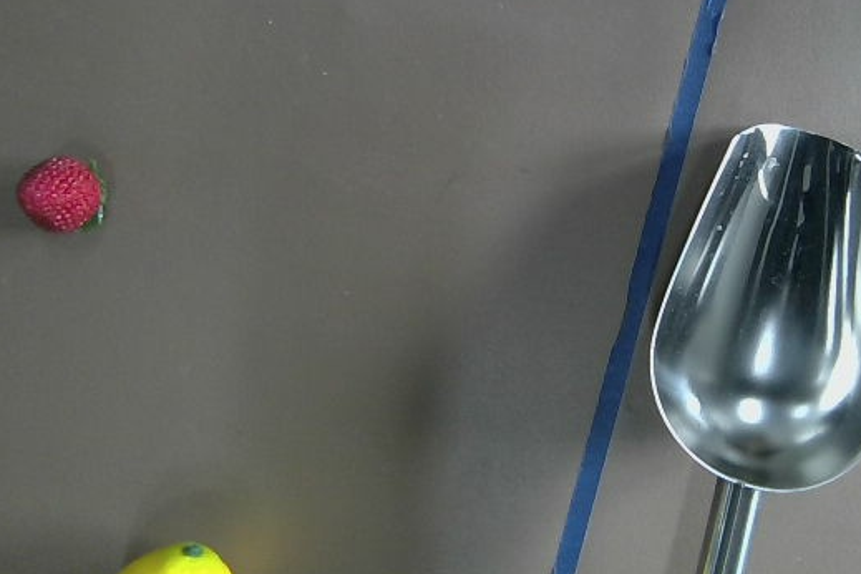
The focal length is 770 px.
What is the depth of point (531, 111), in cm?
33.5
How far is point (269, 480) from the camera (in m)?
0.35
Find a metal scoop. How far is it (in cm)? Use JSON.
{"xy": [773, 345], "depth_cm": 30.6}
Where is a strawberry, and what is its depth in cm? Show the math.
Pixel: (62, 191)
Edges: (61, 156), (61, 231)
Size in the image = 231 - 156 = 75 px
Real size ≈ 3.2 cm
Distance = focal length · real size / size in the image = 770 · 3.2 / 75 = 32.9 cm
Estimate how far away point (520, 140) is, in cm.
33.6
